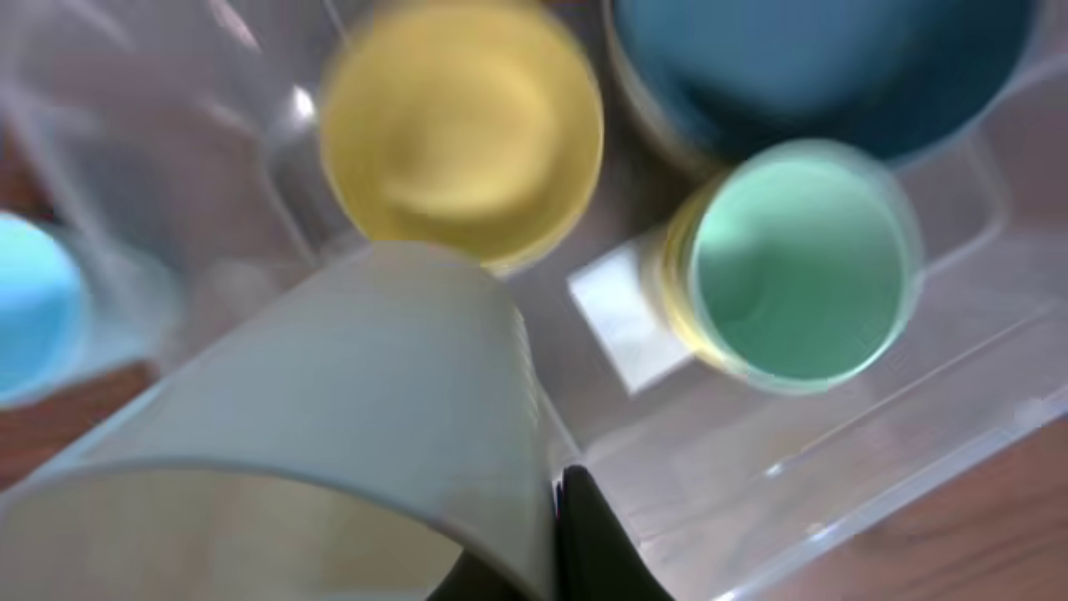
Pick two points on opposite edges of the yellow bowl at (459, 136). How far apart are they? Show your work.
Real span ≈ 12.6 cm
Opposite edges: (321, 137), (603, 137)
Apparent span = 603 - 321 = 282 px
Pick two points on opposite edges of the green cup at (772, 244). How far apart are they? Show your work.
Real span ≈ 8.1 cm
Opposite edges: (711, 183), (881, 352)
Apparent span = √((881 - 711)² + (352 - 183)²) = 240 px
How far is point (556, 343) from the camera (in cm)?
30.5
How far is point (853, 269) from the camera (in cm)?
21.1
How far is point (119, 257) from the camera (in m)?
0.280
